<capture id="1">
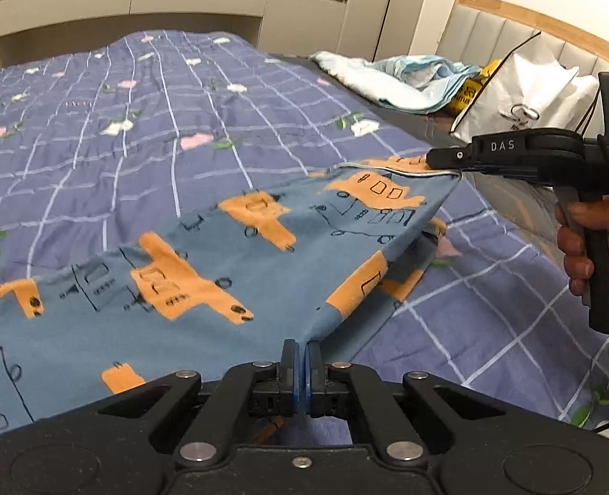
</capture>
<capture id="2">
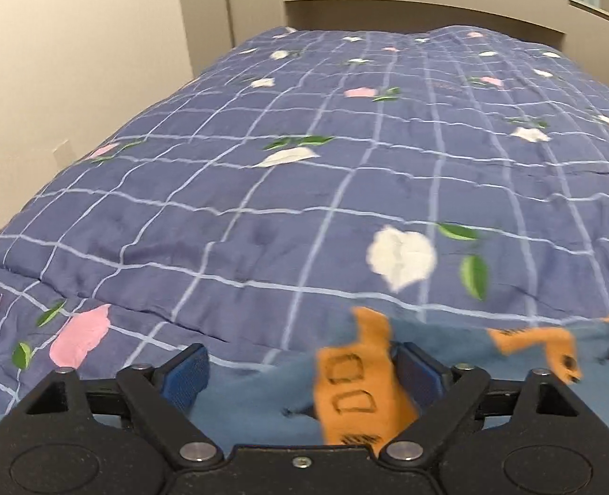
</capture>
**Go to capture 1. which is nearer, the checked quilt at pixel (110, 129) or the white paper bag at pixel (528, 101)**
checked quilt

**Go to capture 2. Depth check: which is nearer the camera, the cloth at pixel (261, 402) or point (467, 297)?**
cloth at pixel (261, 402)

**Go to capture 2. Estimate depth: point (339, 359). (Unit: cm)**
14.5

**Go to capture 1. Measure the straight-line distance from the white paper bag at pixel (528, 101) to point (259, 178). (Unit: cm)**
65.2

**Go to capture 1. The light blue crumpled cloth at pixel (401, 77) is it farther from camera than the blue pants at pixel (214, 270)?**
yes

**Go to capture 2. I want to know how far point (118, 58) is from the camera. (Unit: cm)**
116.9

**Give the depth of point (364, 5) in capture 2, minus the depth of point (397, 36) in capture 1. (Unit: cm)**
-46.7

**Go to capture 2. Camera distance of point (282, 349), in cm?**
16.5

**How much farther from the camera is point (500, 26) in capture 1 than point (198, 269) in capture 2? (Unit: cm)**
96.4

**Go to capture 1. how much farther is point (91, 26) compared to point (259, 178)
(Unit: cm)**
90.9

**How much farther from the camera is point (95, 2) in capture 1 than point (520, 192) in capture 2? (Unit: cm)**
83.0

